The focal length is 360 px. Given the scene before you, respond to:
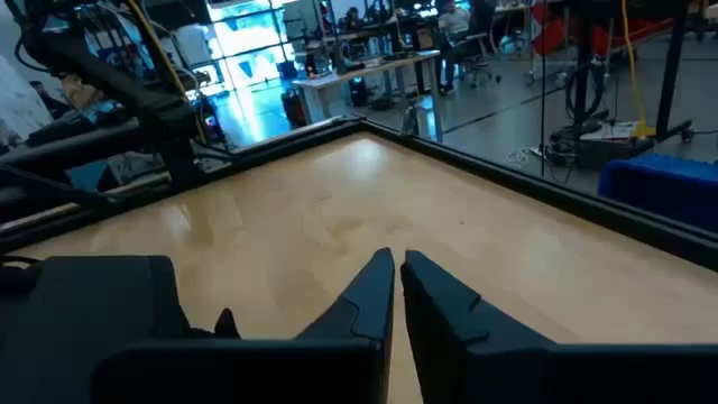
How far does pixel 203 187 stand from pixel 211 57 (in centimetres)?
365.3

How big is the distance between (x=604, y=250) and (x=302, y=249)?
0.30 meters

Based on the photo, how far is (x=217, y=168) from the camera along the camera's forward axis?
0.70 metres

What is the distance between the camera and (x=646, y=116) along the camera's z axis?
2344 mm

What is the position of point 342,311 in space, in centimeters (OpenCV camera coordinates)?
(-0.3, 2.0, 6.8)

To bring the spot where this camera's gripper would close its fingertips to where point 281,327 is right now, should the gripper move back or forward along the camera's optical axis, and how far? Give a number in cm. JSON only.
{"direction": "forward", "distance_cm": 20.6}

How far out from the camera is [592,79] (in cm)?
240.6

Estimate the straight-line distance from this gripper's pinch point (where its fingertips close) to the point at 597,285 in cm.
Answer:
25.5

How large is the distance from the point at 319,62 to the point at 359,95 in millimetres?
540

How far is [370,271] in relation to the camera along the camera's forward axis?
8.9 cm

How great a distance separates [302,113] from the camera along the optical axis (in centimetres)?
309.1

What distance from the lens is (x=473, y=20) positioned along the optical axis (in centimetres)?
361.8

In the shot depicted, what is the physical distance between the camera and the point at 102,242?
543 millimetres

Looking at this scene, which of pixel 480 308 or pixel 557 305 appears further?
pixel 557 305

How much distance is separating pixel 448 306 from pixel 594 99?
117.08 inches

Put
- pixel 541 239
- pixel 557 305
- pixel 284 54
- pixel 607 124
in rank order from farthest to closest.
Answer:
pixel 284 54 > pixel 607 124 > pixel 541 239 > pixel 557 305

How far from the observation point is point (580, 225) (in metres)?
0.36

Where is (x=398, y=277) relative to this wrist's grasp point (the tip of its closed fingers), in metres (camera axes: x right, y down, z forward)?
(0.024, 0.048, 0.220)

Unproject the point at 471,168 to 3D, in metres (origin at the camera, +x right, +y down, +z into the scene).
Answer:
(0.154, -0.048, 0.505)

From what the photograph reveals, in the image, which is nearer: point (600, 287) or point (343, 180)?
point (600, 287)

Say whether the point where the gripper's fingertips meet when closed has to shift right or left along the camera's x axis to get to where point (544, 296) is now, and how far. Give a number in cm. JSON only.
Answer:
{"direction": "right", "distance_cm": 13.5}

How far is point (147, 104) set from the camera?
0.61 m

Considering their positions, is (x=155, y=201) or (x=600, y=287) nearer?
(x=600, y=287)

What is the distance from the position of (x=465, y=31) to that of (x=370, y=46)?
1.01 meters

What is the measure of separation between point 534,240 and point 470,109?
11.078 feet

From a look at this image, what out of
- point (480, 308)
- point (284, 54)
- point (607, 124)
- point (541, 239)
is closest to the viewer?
point (480, 308)

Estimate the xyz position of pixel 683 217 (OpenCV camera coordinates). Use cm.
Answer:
(93.5, 3.9, 104.3)
